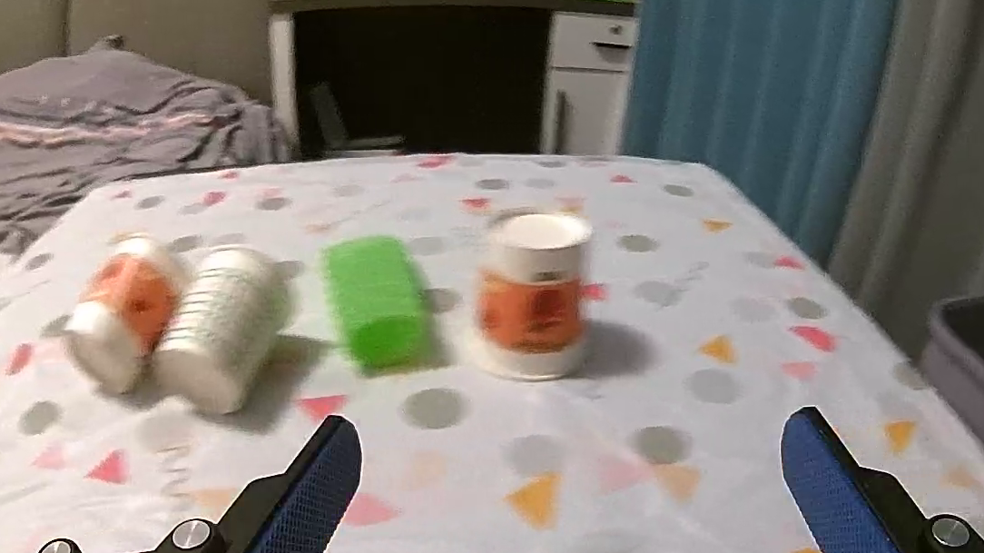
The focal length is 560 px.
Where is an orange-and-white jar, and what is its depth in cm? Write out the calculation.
Location: (532, 296)
Edge pixels: (527, 379), (536, 211)
Size in the image = sqrt((536 - 527)^2 + (379 - 211)^2) = 168 px
True size: about 9.4 cm
Distance = focal length * true size / size in the image = 560 * 9.4 / 168 = 31.3 cm
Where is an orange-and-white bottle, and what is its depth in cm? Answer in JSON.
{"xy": [123, 310], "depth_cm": 23.6}
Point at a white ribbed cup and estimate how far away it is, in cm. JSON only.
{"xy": [222, 330], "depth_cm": 23.9}
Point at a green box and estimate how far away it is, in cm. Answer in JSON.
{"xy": [378, 304], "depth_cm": 30.1}
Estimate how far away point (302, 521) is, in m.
0.080
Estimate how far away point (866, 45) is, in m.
0.529
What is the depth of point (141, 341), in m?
0.245
